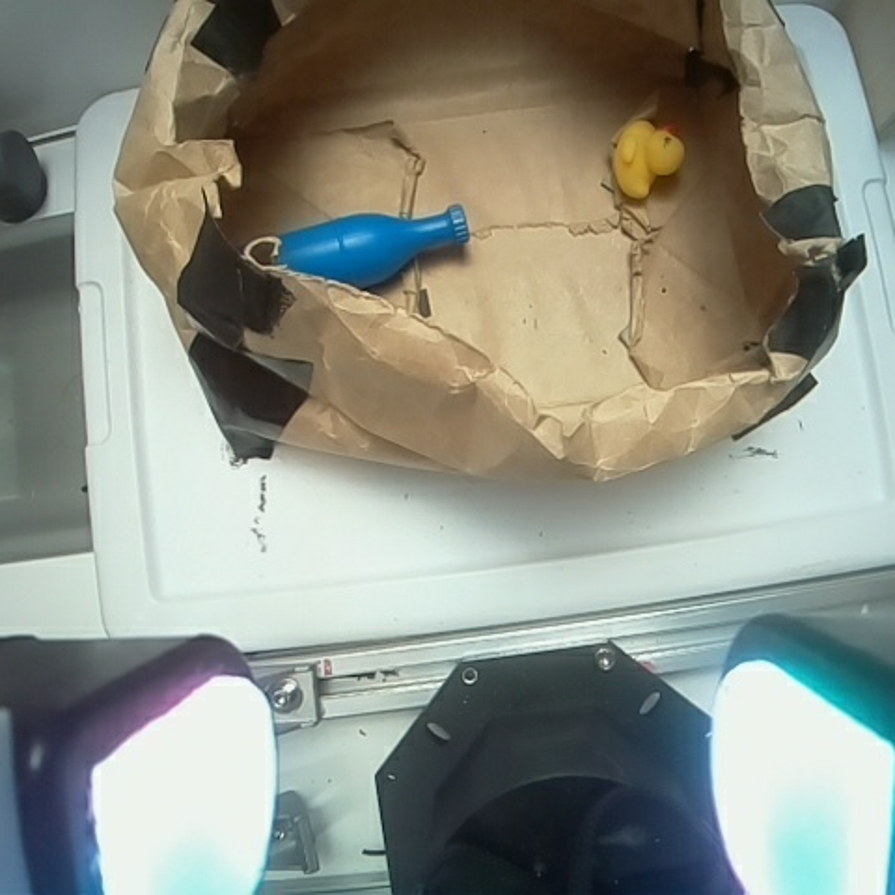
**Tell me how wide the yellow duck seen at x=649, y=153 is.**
3.2 cm

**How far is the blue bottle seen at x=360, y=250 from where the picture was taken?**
28.0 cm

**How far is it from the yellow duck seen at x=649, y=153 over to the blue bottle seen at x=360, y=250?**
14.2 cm

